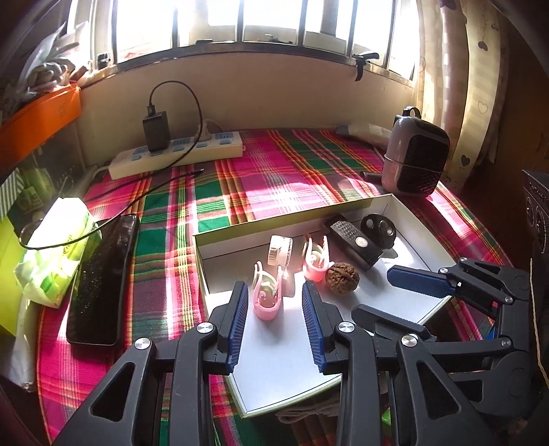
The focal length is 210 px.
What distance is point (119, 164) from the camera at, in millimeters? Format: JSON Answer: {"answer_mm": 292}
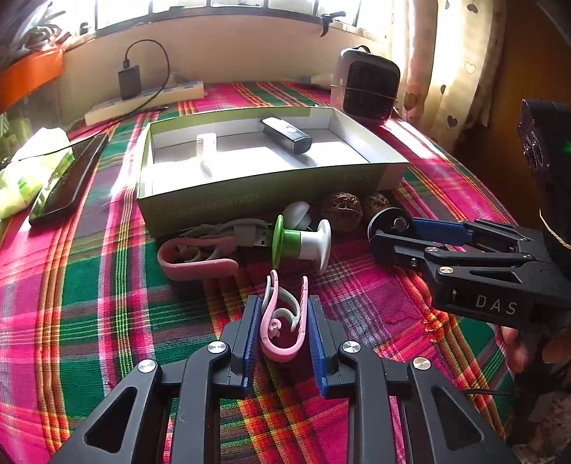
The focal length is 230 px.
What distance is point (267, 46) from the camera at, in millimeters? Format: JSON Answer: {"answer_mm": 454}
